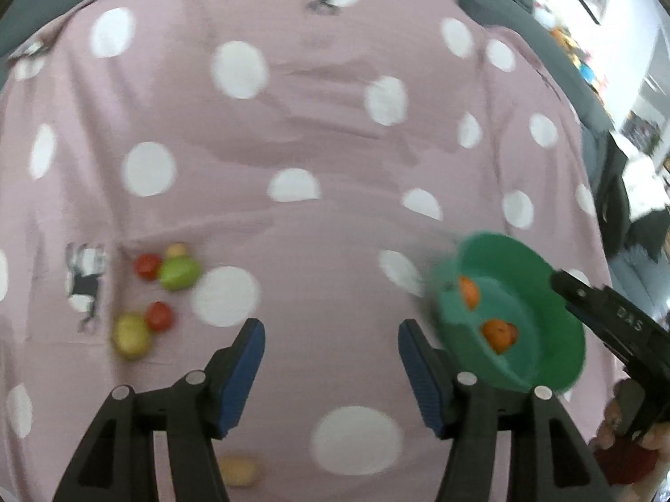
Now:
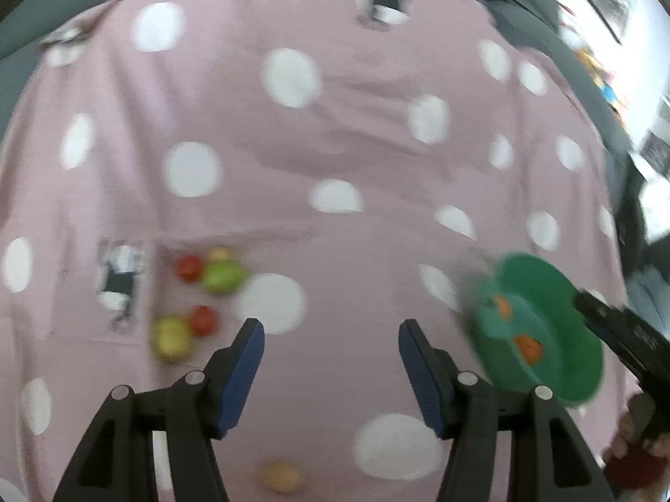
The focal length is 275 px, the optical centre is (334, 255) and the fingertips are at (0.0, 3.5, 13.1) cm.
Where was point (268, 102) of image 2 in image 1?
[220, 96]
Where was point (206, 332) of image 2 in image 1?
[163, 328]
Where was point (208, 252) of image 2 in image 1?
[165, 249]
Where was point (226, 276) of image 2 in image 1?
[181, 272]
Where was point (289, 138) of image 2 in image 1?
[242, 130]
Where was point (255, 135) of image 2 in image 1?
[208, 130]
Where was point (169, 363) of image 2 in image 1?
[129, 360]
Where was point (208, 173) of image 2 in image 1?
[164, 172]
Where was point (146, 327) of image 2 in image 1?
[108, 327]
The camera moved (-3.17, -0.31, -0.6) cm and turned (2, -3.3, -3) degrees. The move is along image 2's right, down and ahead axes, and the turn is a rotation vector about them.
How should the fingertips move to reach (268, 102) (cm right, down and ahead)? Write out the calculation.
In image 1: (220, 96)
Lens distortion: too large to triangulate
Estimated depth ≈ 27.5 cm
Right of the camera ≈ -7.5 cm
Down from the camera ≈ -17.7 cm
Offset = (right, down, depth) - fingertips = (-7.5, -17.7, 27.5) - (0.0, 3.5, 13.1) = (-7.5, -21.2, 14.4) cm
Would the fingertips close on that exact spot? no
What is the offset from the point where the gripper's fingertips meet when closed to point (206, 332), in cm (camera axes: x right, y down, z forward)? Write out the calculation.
In image 1: (163, 328)
Lens distortion: too large to triangulate
Estimated depth ≈ 21.7 cm
Right of the camera ≈ -11.3 cm
Down from the camera ≈ 6.7 cm
Offset = (right, down, depth) - fingertips = (-11.3, 6.7, 21.7) - (0.0, 3.5, 13.1) = (-11.3, 3.2, 8.6) cm
Would the fingertips close on that exact spot? no
